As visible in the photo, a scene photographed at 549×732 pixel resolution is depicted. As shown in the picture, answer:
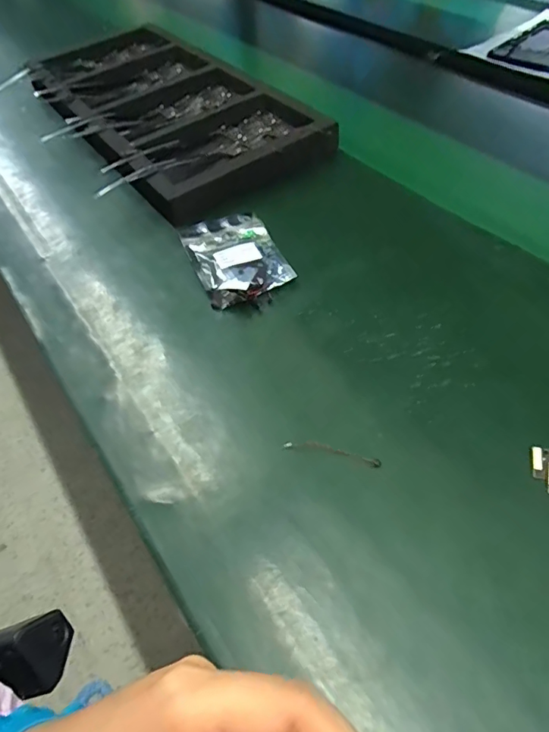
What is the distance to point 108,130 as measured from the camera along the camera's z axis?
0.62 metres

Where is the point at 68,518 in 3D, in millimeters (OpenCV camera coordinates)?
(-457, 340, 1085)

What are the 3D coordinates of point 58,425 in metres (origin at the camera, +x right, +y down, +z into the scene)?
(-0.559, 0.154, 1.262)

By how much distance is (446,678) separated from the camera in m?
0.24

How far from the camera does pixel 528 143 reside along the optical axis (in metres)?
1.51

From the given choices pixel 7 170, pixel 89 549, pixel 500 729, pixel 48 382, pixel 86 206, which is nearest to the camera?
pixel 500 729

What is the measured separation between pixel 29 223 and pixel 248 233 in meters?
0.25

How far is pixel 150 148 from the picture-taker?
579 mm

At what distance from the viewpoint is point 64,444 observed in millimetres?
1214

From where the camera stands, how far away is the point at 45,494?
1.12m

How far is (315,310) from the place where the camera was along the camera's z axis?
0.42 m

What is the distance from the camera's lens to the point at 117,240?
0.51 metres

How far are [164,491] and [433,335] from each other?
0.782 feet

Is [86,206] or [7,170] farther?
[7,170]

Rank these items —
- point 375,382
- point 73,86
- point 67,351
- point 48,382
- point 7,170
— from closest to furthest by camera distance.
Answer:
point 375,382, point 67,351, point 7,170, point 73,86, point 48,382

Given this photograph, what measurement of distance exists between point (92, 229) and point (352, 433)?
0.36 meters

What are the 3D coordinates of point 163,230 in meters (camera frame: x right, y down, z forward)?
(-0.114, -0.139, 0.503)

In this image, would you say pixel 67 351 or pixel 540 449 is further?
pixel 67 351

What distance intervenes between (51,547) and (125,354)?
2.765 ft

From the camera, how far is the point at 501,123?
1.53 m

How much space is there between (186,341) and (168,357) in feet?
0.07

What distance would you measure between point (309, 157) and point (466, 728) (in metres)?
0.53

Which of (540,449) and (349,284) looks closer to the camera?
(540,449)
